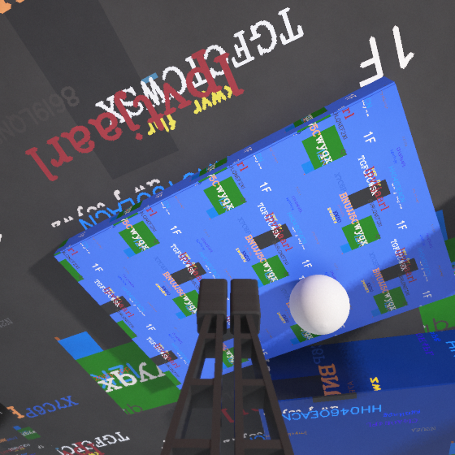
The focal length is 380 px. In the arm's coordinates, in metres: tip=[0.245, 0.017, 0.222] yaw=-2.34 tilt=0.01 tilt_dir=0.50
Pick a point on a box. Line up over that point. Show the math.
Box: pixel (369, 396)
Going straight down, the gripper lands at: (232, 148)
Offset right in the picture ≈ 0.106 m
Offset up in the picture ≈ -0.174 m
Picture right, in the arm's axes = (cos(yaw), sin(yaw)) = (cos(-2.34), sin(-2.34)) = (-0.696, -0.718)
Picture up, in the arm's axes = (-sin(yaw), cos(yaw)) = (0.718, -0.696)
Move = offset right · picture right + offset up · picture up = 0.106 · (-0.696, -0.718) + (-0.174) · (0.718, -0.696) = (-0.199, 0.045) m
New position = tip + move = (0.245, 0.017) + (-0.199, 0.045) = (0.046, 0.062) m
Distance to move = √((-0.199)² + 0.045²) = 0.204 m
Already lined up (within 0.02 m)? 0.204 ≥ 0.02, so no
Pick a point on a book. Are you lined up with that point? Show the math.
Book: pixel (275, 233)
Going straight down, the gripper lands at: (232, 148)
Offset right in the picture ≈ 0.030 m
Offset up in the picture ≈ -0.051 m
Picture right, in the arm's axes = (cos(yaw), sin(yaw)) = (cos(-2.34), sin(-2.34)) = (-0.696, -0.718)
Picture up, in the arm's axes = (-sin(yaw), cos(yaw)) = (0.718, -0.696)
Move = offset right · picture right + offset up · picture up = 0.030 · (-0.696, -0.718) + (-0.051) · (0.718, -0.696) = (-0.057, 0.014) m
New position = tip + move = (0.245, 0.017) + (-0.057, 0.014) = (0.188, 0.031) m
Distance to move = √((-0.057)² + 0.014²) = 0.059 m
Lined up (within 0.02 m)? 0.059 ≥ 0.02, so no
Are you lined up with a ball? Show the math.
Ball: pixel (319, 305)
Going straight down, the gripper lands at: (232, 148)
Offset right in the picture ≈ 0.057 m
Offset up in the picture ≈ -0.082 m
Picture right, in the arm's axes = (cos(yaw), sin(yaw)) = (cos(-2.34), sin(-2.34)) = (-0.696, -0.718)
Picture up, in the arm's axes = (-sin(yaw), cos(yaw)) = (0.718, -0.696)
Move = offset right · picture right + offset up · picture up = 0.057 · (-0.696, -0.718) + (-0.082) · (0.718, -0.696) = (-0.099, 0.016) m
New position = tip + move = (0.245, 0.017) + (-0.099, 0.016) = (0.146, 0.033) m
Distance to move = √((-0.099)² + 0.016²) = 0.100 m
Lined up (within 0.02 m)? 0.100 ≥ 0.02, so no
